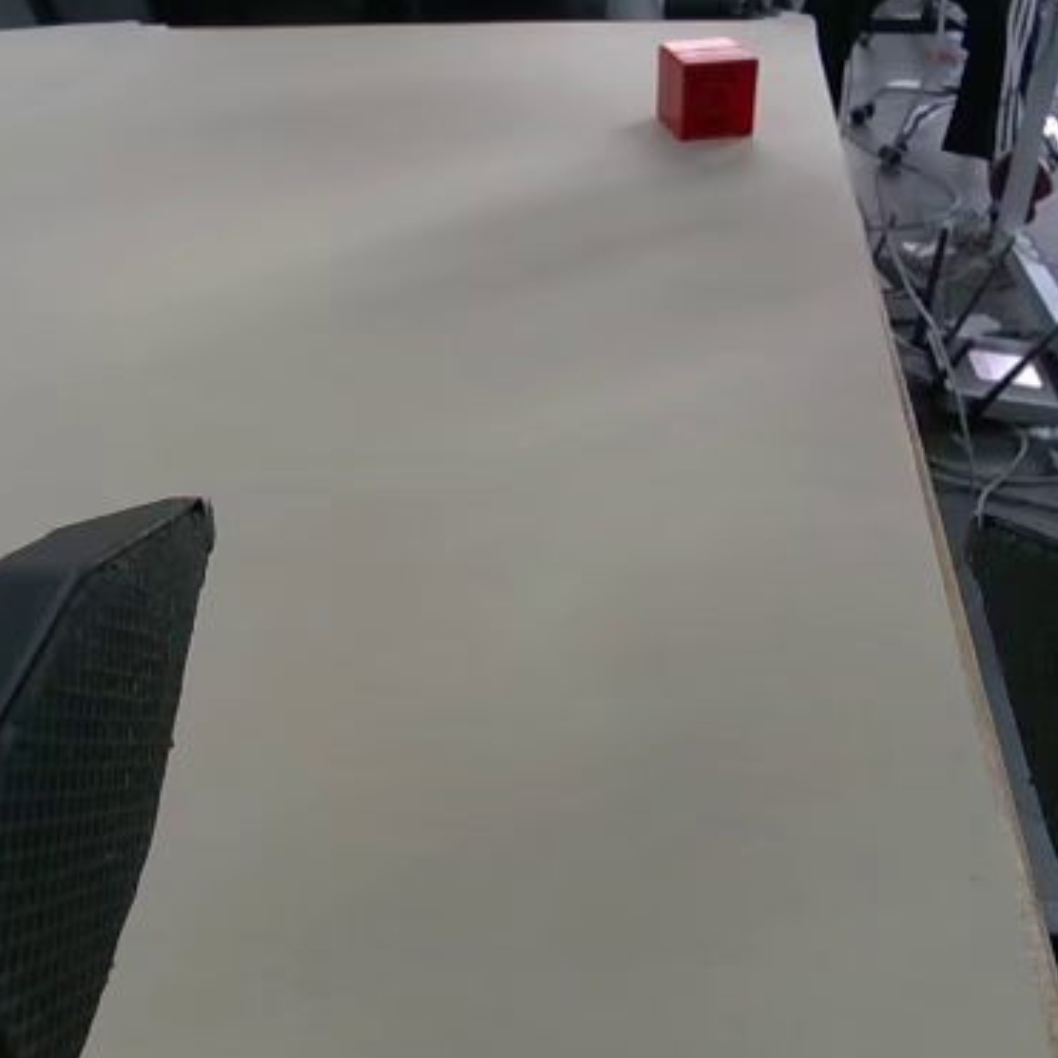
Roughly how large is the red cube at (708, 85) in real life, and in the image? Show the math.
Real size ≈ 4.4 cm
Edges: (708, 38), (708, 141)
Size in pixels = 141 - 38 = 103 px
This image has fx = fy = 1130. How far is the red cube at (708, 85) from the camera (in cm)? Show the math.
Distance = focal length × real size / size in pixels = 1130 × 4.4 / 103 = 48.3 cm
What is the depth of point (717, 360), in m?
0.307
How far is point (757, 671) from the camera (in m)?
0.204
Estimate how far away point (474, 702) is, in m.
0.198
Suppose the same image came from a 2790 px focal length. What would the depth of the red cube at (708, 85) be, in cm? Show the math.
Distance = focal length × real size / size in pixels = 2790 × 4.4 / 103 = 119.2 cm
